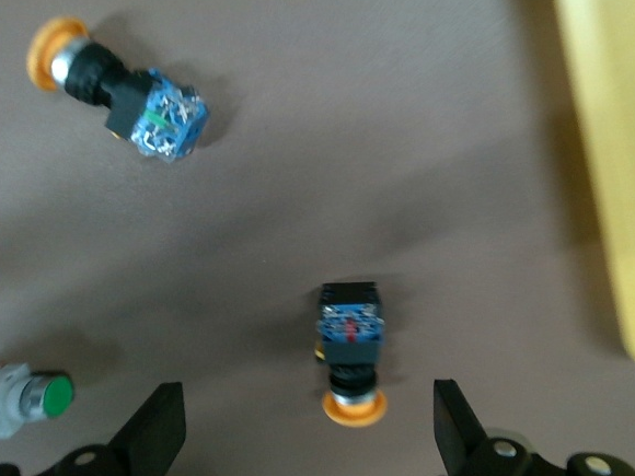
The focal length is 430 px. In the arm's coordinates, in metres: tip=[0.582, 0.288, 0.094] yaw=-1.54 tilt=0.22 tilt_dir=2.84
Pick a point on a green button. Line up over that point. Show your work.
Green button: at (58, 394)
Spot straight below the gripper: (327, 294)
Error right in the picture ~ -0.183 m
Error up in the picture ~ -0.082 m
Picture right, in the arm's axes = (cos(yaw), sin(yaw)) = (cos(-1.54), sin(-1.54)) = (0.031, -1.000)
Picture up, in the arm's axes = (-sin(yaw), cos(yaw)) = (1.000, 0.031)
Move = error right * picture right + error up * picture up = -0.183 * (0.031, -1.000) + (-0.082) * (1.000, 0.031) = (-0.088, 0.180) m
Target = tip + move = (0.582, 0.288) + (-0.088, 0.180) = (0.494, 0.468) m
Length of the move = sqrt((-0.088)**2 + 0.180**2) = 0.200 m
Lined up to begin with (within 0.02 m)? 0.200 >= 0.02, so no
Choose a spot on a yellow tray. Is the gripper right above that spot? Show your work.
Yellow tray: at (621, 16)
Spot straight below the gripper: (327, 294)
Error right in the picture ~ 0.144 m
Error up in the picture ~ 0.143 m
Picture right, in the arm's axes = (cos(yaw), sin(yaw)) = (cos(-1.54), sin(-1.54)) = (0.031, -1.000)
Picture up, in the arm's axes = (-sin(yaw), cos(yaw)) = (1.000, 0.031)
Move = error right * picture right + error up * picture up = 0.144 * (0.031, -1.000) + 0.143 * (1.000, 0.031) = (0.147, -0.140) m
Target = tip + move = (0.582, 0.288) + (0.147, -0.140) = (0.729, 0.148) m
Length of the move = sqrt(0.147**2 + (-0.140)**2) = 0.203 m
Lined up (within 0.02 m)? 0.203 >= 0.02, so no
